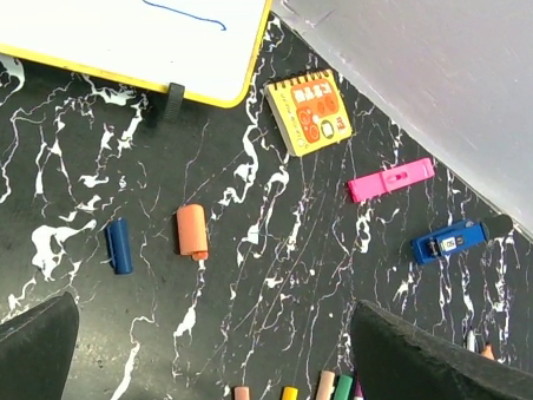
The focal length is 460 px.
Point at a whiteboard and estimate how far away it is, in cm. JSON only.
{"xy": [84, 11], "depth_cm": 32.4}
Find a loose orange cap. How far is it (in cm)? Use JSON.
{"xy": [191, 230], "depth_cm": 37.8}
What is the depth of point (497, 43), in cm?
48.8
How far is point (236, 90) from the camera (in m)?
0.41
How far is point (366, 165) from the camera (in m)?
0.55
